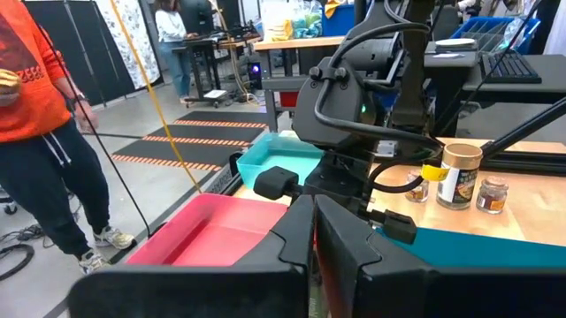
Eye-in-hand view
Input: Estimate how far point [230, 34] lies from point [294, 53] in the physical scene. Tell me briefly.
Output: Estimated: 2.33 m.
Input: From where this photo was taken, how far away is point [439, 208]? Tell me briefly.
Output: Somewhere near 0.53 m.
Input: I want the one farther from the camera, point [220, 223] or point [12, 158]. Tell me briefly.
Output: Looks like point [12, 158].
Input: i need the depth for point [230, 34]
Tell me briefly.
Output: About 4.51 m from the camera.
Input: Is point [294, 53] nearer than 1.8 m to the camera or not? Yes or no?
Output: No
